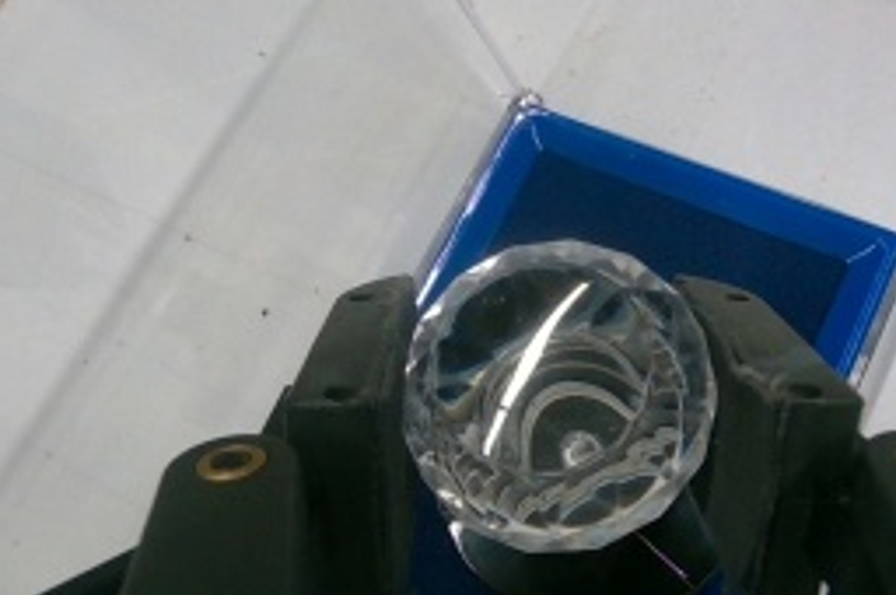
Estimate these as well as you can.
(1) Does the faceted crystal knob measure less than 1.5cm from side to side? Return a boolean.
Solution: false
